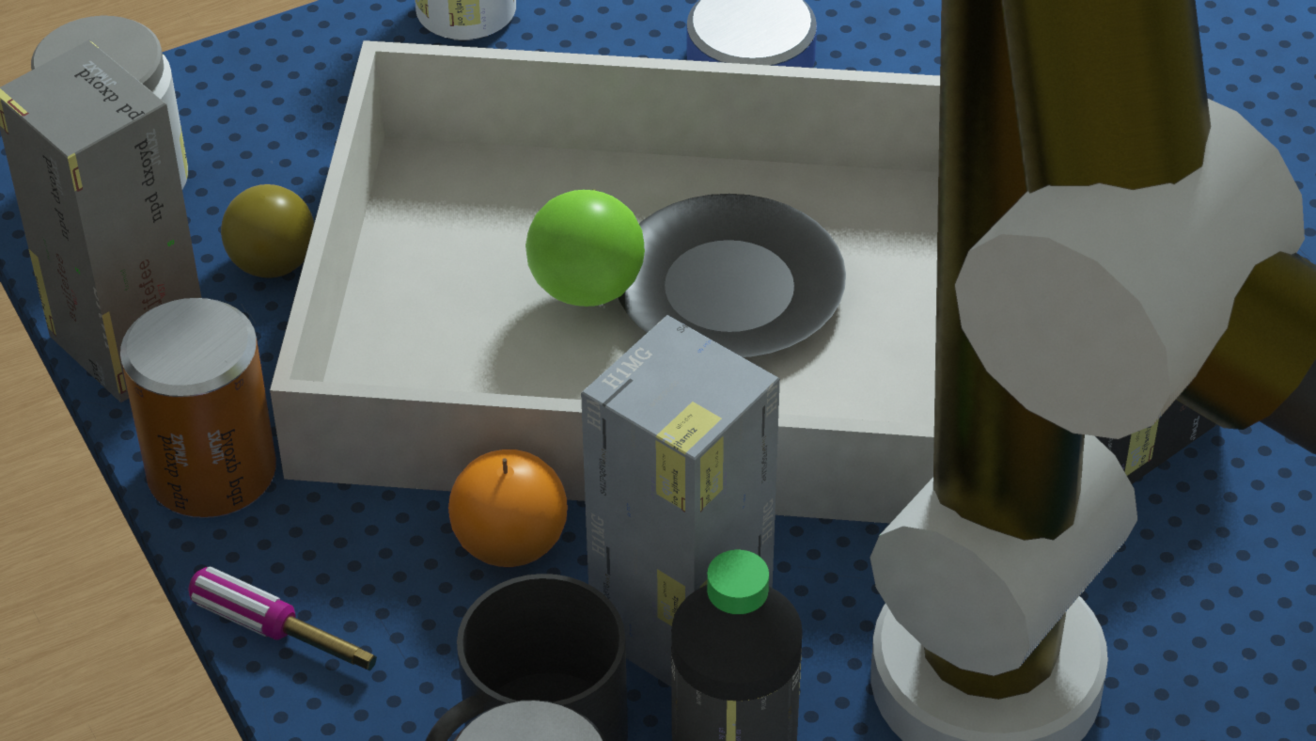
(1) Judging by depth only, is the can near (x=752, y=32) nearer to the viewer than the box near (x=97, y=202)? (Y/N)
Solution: N
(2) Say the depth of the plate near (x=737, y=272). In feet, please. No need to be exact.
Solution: Approximately 6ft.
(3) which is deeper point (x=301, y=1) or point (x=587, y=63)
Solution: Point (x=301, y=1) is the more distant one.
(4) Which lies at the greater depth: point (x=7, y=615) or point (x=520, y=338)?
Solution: My answer is point (x=7, y=615).
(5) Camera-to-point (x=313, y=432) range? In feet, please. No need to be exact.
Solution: 5ft, roughly.
